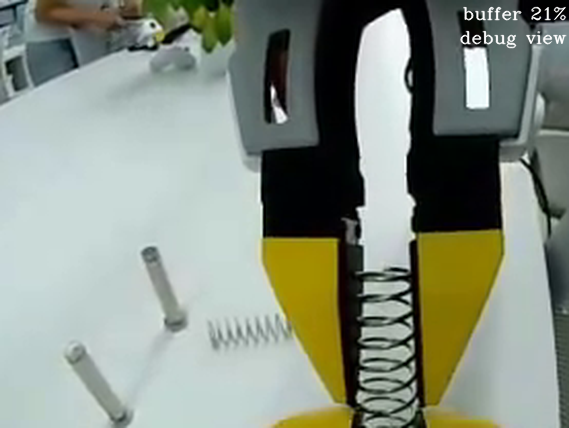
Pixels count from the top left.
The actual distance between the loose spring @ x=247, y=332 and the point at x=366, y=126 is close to 0.337 metres.
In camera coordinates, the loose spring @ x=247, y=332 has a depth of 0.261 metres.
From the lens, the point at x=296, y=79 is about 0.108 metres away.
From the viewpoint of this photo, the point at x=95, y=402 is 0.225 metres away.
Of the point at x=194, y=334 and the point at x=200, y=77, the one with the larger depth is the point at x=200, y=77.
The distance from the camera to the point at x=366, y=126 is 0.518 metres.
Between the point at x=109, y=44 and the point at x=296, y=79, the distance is 1.550 metres.
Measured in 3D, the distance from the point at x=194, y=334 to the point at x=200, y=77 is 0.681 metres.
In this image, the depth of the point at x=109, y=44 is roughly 1.397 metres.
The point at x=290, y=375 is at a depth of 0.231 metres.
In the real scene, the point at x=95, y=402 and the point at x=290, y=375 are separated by 0.121 metres, point to point.
